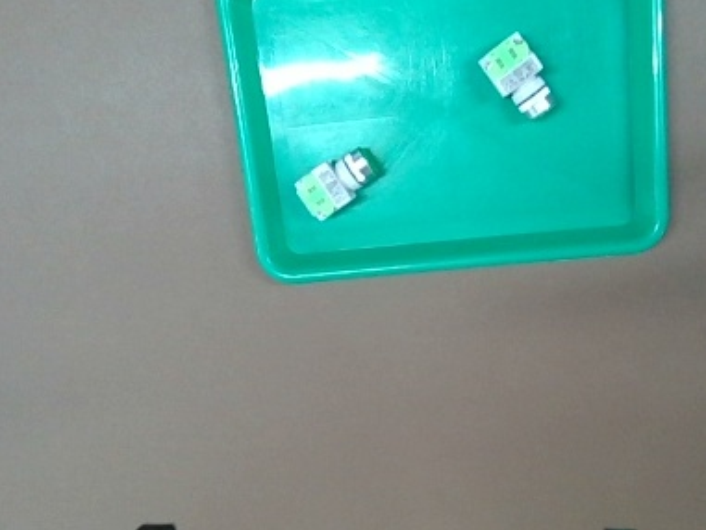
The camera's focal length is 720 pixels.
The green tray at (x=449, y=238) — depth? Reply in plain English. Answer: The camera is 60.7 cm from the green tray at (x=449, y=238).
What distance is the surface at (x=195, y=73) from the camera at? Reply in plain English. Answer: 61.0 cm from the camera.
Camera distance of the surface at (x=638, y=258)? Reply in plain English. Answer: Maybe 58.7 cm.
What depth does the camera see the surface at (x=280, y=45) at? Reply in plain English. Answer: The depth is 59.5 cm.
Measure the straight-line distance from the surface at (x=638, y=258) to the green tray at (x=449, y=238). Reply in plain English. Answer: About 16.1 cm.
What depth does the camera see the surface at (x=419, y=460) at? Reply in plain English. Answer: Approximately 65.3 cm.
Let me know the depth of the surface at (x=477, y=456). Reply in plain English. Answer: Around 64.4 cm.
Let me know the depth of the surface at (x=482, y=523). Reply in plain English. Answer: 65.7 cm from the camera.
